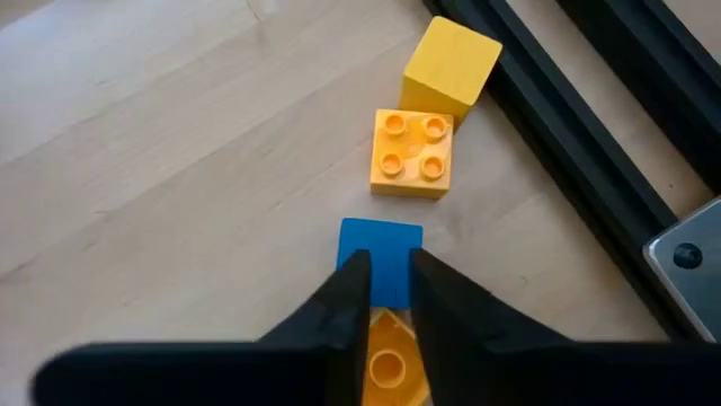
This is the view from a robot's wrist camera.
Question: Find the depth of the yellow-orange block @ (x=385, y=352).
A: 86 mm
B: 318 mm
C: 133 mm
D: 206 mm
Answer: C: 133 mm

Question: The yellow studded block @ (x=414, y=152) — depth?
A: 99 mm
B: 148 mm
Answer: B: 148 mm

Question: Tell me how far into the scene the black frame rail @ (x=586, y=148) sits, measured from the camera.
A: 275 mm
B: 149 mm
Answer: B: 149 mm

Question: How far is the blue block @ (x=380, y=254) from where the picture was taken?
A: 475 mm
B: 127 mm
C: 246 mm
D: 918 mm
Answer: B: 127 mm

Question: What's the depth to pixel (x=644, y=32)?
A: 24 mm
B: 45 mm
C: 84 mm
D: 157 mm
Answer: D: 157 mm

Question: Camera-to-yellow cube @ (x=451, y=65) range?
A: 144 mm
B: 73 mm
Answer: A: 144 mm

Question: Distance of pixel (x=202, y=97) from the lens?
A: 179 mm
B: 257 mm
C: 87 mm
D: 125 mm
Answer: A: 179 mm

